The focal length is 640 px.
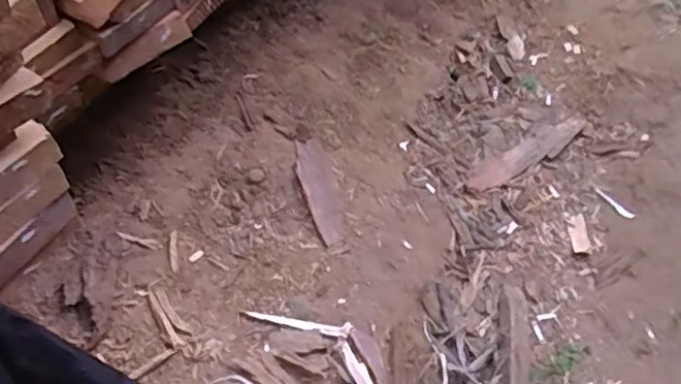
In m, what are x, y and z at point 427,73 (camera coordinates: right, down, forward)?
(0.161, -0.219, 1.196)

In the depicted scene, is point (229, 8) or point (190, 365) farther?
point (229, 8)

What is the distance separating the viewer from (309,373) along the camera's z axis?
0.772 meters

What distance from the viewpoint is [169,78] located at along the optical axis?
1006 millimetres

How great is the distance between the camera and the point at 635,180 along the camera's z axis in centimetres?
111.0

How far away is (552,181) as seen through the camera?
1102 mm

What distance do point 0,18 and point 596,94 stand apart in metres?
1.111

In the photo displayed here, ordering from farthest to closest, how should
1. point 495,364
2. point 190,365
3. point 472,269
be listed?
point 472,269 > point 495,364 > point 190,365

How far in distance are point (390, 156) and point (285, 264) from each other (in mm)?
292

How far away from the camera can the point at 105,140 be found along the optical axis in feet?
3.072

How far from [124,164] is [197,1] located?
273mm

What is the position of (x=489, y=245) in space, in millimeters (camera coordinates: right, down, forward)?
(232, 83, 1008)

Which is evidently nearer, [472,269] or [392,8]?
[472,269]

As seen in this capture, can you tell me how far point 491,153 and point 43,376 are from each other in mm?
850

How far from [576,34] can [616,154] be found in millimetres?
321

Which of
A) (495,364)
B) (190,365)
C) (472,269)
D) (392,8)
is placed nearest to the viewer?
(190,365)

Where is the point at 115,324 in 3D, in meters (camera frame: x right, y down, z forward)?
(-0.274, 0.161, 0.770)

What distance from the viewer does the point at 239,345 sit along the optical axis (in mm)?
793

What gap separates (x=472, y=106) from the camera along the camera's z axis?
3.882 ft

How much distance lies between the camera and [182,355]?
0.772m

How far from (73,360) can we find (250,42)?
0.763 m

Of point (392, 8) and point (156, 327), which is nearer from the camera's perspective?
point (156, 327)

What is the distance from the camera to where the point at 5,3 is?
413 mm
